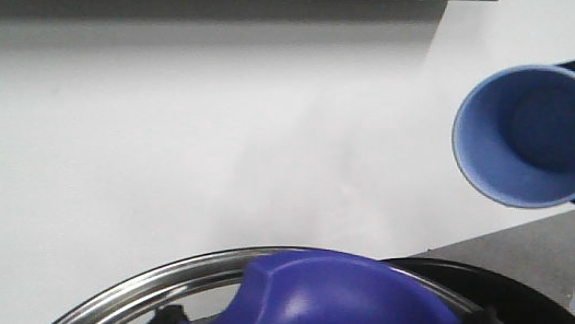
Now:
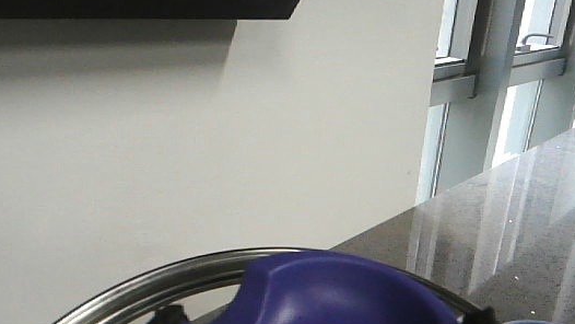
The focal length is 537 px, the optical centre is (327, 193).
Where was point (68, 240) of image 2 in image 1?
[293, 178]
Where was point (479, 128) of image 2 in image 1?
out of view
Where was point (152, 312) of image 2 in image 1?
on the gripper
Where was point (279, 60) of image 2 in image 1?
[480, 40]
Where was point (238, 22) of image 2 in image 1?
[449, 3]
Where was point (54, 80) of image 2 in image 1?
[301, 48]
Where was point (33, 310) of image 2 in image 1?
[263, 230]
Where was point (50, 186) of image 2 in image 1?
[287, 133]
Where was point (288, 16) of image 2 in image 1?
out of view
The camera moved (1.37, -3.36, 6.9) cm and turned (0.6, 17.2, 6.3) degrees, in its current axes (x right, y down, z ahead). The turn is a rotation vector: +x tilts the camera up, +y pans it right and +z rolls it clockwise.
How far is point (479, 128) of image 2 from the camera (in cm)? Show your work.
Same point in image 1: out of view, so can't triangulate
Estimated depth ≈ 165.9 cm
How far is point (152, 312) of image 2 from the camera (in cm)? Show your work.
Same point in image 1: it moves with the camera, so can't triangulate
Estimated depth ≈ 9.8 cm
